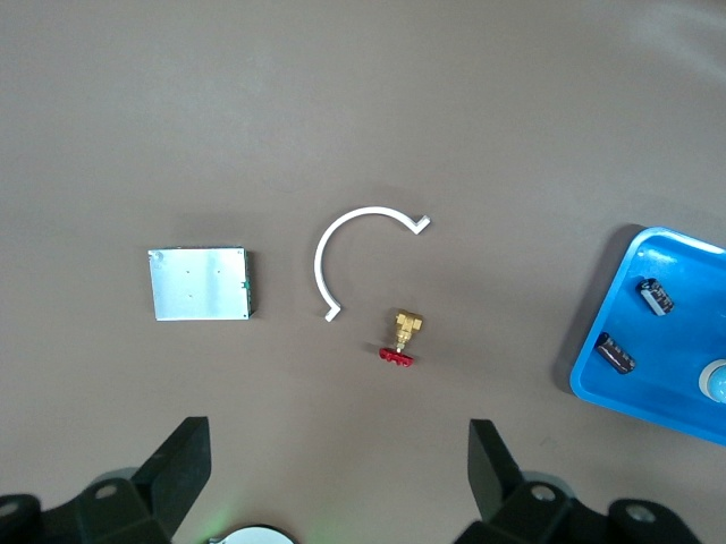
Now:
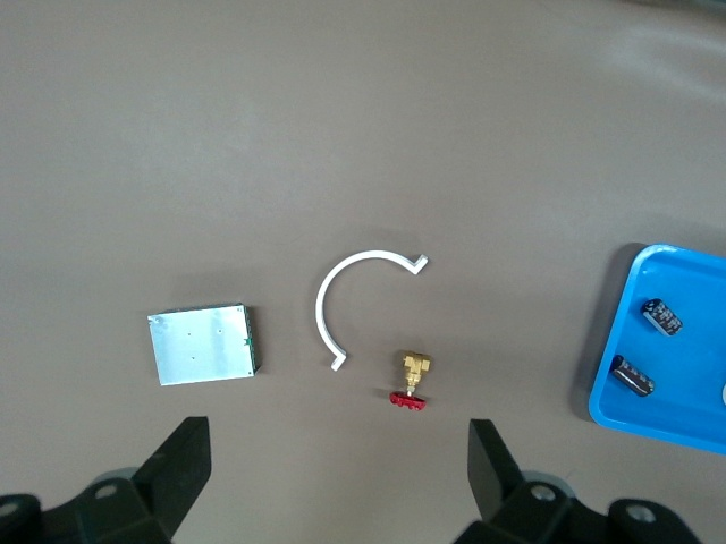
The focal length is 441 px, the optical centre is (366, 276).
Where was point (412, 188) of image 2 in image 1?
[421, 147]
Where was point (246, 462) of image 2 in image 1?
[234, 403]
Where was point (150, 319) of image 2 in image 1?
[150, 253]
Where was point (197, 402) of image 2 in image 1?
[192, 340]
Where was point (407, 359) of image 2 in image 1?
[400, 317]
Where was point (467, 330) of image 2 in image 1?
[462, 294]
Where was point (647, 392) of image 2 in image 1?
[627, 370]
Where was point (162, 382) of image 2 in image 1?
[158, 317]
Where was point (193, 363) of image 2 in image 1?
[190, 300]
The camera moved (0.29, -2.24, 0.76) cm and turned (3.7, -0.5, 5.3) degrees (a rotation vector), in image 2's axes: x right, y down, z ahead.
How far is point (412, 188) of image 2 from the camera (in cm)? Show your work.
Match in image 1: (421, 147)
Lens distortion: small
Corrected for the turn = (421, 147) rotated by (-3.7, 0.5, -5.3) degrees = (413, 173)
Parallax in y = 173 - 188 = -15 px
Pixels from centre = 173 - 276 = -103 px
Depth = (focal length * move down - pixels from centre * move ahead) / parallax = (441 * (-2.24) - (-103) * 0.76) / (-15) = (-987.84 - (-78.28)) / (-15) = -909.56 / (-15) = 60.6 cm
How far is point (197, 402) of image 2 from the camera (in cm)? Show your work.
Match in image 1: (192, 340)
Lens distortion: small
Corrected for the turn = (192, 340) rotated by (-3.7, 0.5, -5.3) degrees = (202, 385)
Parallax in y = 385 - 402 = -17 px
Pixels from centre = 385 - 276 = 109 px
Depth = (focal length * move down - pixels from centre * move ahead) / parallax = (441 * (-2.24) - 109 * 0.76) / (-17) = (-987.84 - 82.84) / (-17) = -1070.68 / (-17) = 63.0 cm
